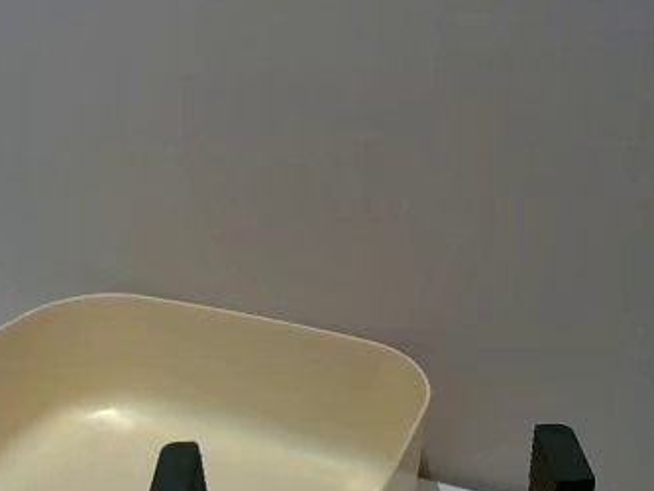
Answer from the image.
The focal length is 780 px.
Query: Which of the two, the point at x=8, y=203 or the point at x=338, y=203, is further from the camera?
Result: The point at x=8, y=203.
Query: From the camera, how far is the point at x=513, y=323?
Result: ~38.2 cm.
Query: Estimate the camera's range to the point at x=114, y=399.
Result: ~48.1 cm.
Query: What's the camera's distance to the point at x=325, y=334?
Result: ~42.1 cm.
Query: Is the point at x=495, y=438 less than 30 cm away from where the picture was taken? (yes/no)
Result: No.
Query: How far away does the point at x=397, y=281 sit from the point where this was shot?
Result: ~40.0 cm.
